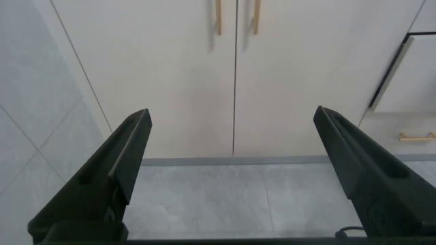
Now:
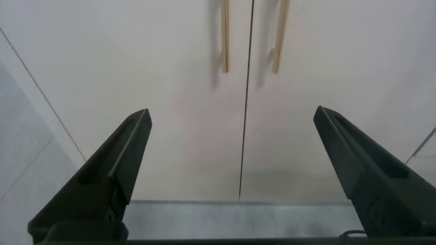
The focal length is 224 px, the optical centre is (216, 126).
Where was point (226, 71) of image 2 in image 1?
[219, 34]
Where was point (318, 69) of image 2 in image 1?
[287, 33]
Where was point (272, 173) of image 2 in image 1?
[259, 128]
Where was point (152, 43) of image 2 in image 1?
[165, 13]
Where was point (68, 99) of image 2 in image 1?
[97, 62]
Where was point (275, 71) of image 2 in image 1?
[255, 33]
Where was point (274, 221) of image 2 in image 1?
[264, 177]
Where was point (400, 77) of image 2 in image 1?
[348, 39]
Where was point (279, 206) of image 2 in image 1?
[268, 165]
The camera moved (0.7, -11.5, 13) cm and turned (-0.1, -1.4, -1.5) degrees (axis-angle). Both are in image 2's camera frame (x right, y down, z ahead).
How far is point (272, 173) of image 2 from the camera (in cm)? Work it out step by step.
In image 1: (259, 128)
Lens distortion: small
Without the rotation = (259, 128) rotated by (0.1, 1.4, 1.5) degrees = (265, 129)
Shift in y = 129 - 173 = -44 px
Pixels from centre = 129 - 126 = 3 px
Depth = (focal length · move down - pixels from centre · move ahead) / shift = (224 · (-11.5) - 3 · 13) / (-44) = (-2576 - 39) / (-44) = -2615 / (-44) = 59.4 cm
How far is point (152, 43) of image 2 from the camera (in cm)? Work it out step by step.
In image 1: (165, 13)
Lens distortion: small
Without the rotation = (165, 13) rotated by (0.1, 1.4, 1.5) degrees = (174, 12)
Shift in y = 12 - 43 = -31 px
Pixels from centre = 12 - 126 = -114 px
Depth = (focal length · move down - pixels from centre · move ahead) / shift = (224 · (-11.5) - (-114) · 13) / (-31) = (-2576 - (-1482)) / (-31) = -1094 / (-31) = 35.3 cm
